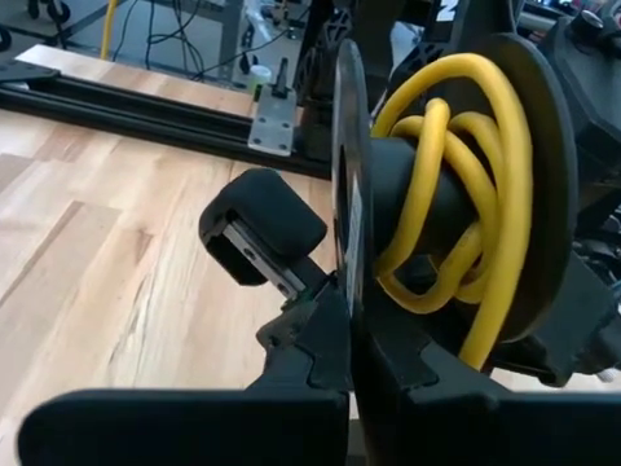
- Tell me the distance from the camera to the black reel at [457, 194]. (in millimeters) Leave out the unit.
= 103
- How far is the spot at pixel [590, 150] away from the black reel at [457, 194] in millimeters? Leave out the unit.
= 79
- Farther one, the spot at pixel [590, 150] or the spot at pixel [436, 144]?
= spot at pixel [590, 150]
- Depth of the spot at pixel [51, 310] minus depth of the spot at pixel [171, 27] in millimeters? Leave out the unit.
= -1894
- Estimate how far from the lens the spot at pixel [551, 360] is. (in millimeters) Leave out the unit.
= 134
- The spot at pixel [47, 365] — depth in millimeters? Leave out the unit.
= 263
